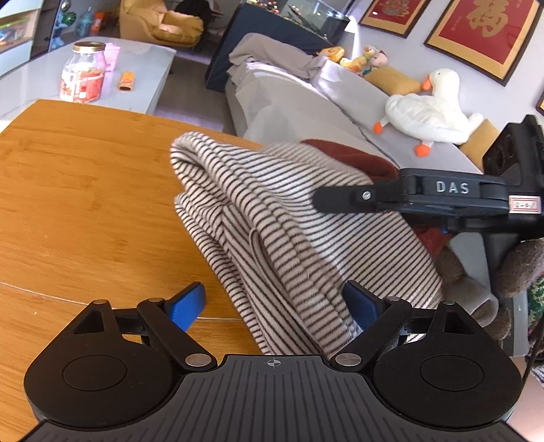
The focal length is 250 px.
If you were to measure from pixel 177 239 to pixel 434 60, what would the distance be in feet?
5.975

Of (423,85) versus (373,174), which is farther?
(423,85)

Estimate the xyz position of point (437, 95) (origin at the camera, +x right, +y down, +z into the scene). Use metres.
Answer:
(0.920, -0.717, 1.055)

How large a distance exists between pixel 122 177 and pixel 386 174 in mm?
596

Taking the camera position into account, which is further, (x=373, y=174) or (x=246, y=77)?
(x=246, y=77)

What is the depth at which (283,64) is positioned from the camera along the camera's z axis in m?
1.781

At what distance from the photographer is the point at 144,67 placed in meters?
0.753

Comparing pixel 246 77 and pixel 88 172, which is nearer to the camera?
pixel 88 172

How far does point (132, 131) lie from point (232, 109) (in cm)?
152.2

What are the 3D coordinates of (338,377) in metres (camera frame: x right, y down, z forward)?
(0.016, 0.037, 0.052)

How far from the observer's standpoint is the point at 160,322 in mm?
77

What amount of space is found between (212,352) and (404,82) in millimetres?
1681

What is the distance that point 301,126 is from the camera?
2.794ft

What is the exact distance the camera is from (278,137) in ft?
2.967

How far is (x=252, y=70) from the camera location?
1.367m

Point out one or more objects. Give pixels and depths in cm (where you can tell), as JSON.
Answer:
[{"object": "striped garment", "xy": [272, 217]}, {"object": "plush goose", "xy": [431, 108], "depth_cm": 97.7}, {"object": "dark red cloth", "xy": [353, 157], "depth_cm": 62.4}, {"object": "wooden table", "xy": [85, 204], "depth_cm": 16.1}, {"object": "grey sofa", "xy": [289, 102], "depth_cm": 106.1}]

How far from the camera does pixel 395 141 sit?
112.9 cm

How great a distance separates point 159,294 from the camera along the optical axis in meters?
0.148
